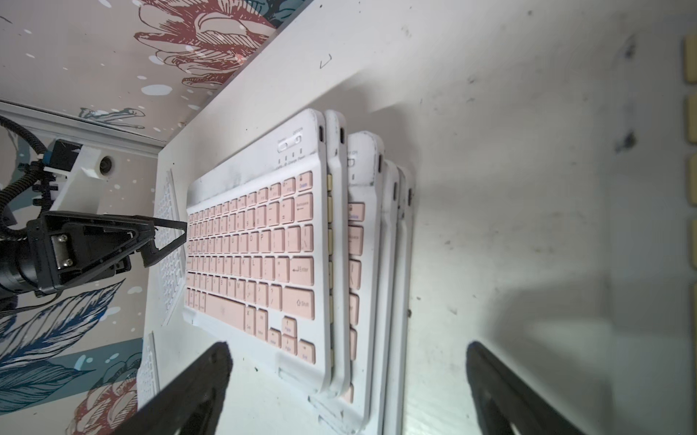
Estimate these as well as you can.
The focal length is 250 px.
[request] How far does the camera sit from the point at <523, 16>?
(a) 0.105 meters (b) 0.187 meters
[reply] a
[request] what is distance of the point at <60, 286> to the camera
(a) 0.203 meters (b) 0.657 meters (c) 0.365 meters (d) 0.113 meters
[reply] a
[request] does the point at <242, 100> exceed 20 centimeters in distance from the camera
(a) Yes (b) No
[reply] a
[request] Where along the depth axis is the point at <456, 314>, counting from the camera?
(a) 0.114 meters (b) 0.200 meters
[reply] a
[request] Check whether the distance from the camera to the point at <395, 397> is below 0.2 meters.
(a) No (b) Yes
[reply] b
